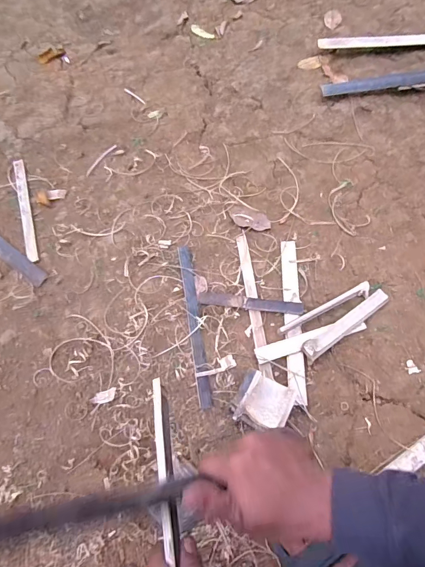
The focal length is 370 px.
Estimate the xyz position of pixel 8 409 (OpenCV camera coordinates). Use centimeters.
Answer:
(-36.1, 22.4, 68.9)

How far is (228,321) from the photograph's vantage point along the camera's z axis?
75.1 centimetres

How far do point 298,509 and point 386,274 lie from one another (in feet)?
1.875

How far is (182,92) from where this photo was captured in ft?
3.808

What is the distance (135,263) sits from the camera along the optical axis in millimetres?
825

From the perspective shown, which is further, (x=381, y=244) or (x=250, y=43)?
(x=250, y=43)

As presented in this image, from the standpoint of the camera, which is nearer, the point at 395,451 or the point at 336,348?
the point at 395,451

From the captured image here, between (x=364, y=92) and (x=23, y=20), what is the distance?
1.316m

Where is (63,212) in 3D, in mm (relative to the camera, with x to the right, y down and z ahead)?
(-353, -169, 913)

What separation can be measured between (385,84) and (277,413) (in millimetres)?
928

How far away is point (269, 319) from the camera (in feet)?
2.435

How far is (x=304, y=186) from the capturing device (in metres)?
0.898

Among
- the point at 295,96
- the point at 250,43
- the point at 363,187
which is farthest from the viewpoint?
the point at 250,43

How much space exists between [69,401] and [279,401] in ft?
1.222

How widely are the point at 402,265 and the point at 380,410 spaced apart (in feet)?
1.015

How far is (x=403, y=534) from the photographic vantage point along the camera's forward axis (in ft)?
0.923

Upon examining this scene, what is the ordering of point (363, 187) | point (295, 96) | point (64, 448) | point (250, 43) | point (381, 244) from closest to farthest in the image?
point (64, 448) < point (381, 244) < point (363, 187) < point (295, 96) < point (250, 43)

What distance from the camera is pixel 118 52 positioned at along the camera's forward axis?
1.317 meters

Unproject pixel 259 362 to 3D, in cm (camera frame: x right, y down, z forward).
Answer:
(8.8, 14.6, 68.9)

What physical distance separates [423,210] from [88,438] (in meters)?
0.839

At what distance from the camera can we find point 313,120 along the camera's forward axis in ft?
3.280

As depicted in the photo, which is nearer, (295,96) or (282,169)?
(282,169)

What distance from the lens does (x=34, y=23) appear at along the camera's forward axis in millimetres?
1433
